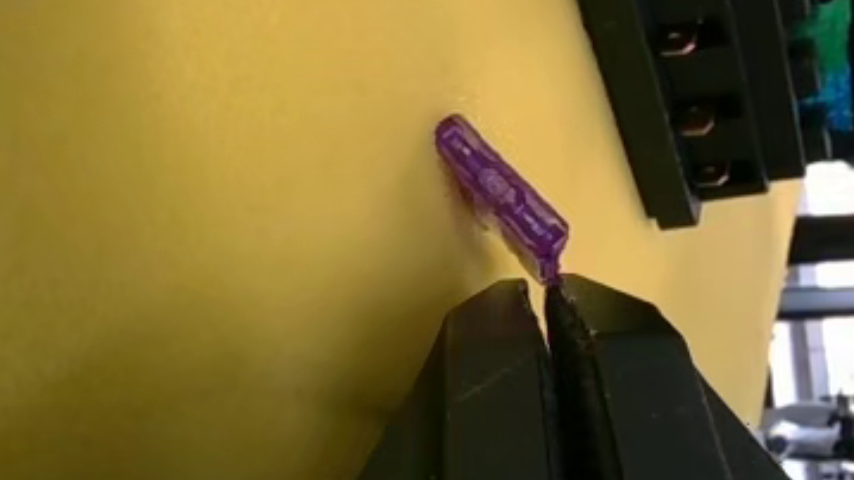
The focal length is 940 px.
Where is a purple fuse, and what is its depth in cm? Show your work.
Pixel: (500, 193)
Endpoints: (437, 127), (560, 259)
Size in pixels = sqrt((560 - 437)**2 + (259 - 127)**2) = 180 px
Actual size ~ 2.0 cm
Distance = focal length * actual size / size in pixels = 940 * 2.0 / 180 = 10.4 cm
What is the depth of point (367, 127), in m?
0.092
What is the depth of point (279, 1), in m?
0.081
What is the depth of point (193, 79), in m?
0.071
